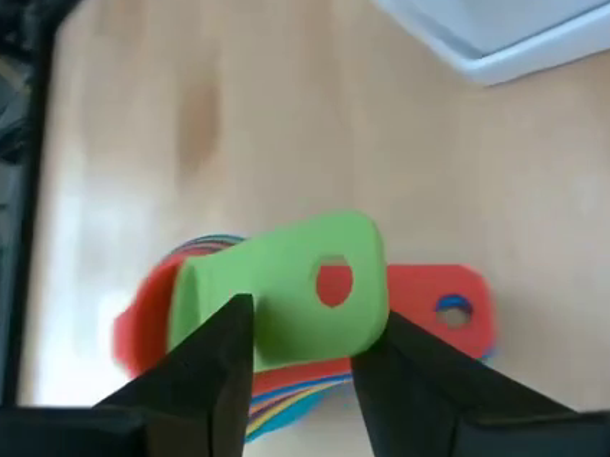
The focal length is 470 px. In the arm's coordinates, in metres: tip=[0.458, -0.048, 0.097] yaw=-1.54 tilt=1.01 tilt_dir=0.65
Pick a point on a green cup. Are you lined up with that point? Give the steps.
Green cup: at (287, 291)
Where the gripper would land if it went straight down: (298, 311)
Error right in the image ≈ 0.001 m
Error up in the image ≈ 0.003 m
Image right, in the arm's axes = (cos(yaw), sin(yaw)) = (cos(-1.54), sin(-1.54)) = (0.031, -1.000)
Image up, in the arm's axes = (-sin(yaw), cos(yaw)) = (1.000, 0.031)
Move = error right × image right + error up × image up = 0.001 × (0.031, -1.000) + 0.003 × (1.000, 0.031) = (0.003, -0.001) m
New position = tip + move = (0.458, -0.048) + (0.003, -0.001) = (0.461, -0.049) m
Distance to move = √(0.003² + (-0.001)²) = 0.003 m
Lined up (within 0.02 m)? 0.003 < 0.02, so yes
